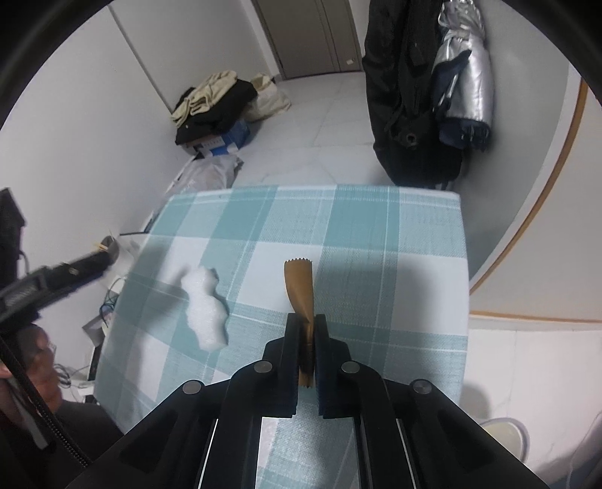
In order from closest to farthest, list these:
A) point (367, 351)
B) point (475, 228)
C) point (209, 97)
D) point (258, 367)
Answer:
point (258, 367), point (367, 351), point (475, 228), point (209, 97)

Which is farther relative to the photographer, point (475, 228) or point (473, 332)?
point (473, 332)

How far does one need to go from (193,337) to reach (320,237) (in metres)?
0.168

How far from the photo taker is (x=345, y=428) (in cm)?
14.1

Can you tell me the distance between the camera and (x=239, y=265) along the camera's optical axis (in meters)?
0.242

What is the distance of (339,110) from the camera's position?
3.960 ft

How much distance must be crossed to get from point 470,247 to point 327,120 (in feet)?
3.881

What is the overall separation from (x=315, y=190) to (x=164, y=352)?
257 mm

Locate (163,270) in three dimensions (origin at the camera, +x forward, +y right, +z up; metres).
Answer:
(0.274, -0.195, -0.013)

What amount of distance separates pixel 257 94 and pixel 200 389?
1.525 meters

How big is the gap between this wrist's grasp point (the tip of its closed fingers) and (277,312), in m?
0.081

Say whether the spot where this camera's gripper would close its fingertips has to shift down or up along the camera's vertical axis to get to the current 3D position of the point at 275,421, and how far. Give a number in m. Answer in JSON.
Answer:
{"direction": "down", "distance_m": 0.095}

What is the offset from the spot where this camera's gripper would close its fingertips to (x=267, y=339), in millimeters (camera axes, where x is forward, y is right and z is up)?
(65, -36, -33)

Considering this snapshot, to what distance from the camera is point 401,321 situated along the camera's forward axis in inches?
6.71

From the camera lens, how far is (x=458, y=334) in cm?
14.9

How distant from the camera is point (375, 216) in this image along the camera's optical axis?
0.224m

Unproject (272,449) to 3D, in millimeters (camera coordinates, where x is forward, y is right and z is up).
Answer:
(144, -28, -156)

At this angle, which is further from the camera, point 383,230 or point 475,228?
point 475,228

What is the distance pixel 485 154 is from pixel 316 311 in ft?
0.982

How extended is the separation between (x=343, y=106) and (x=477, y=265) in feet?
4.527

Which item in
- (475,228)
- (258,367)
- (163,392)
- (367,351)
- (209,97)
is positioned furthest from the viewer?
(209,97)

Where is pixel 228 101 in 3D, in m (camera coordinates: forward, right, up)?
(0.915, -0.389, 0.796)

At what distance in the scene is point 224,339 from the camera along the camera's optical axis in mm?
202

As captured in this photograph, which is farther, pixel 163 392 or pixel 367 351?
pixel 163 392

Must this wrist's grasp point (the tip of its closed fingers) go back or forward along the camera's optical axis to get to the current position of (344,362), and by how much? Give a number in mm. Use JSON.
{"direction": "back", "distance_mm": 46}

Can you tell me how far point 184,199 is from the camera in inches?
13.39

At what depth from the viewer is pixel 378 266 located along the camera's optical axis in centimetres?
19.9
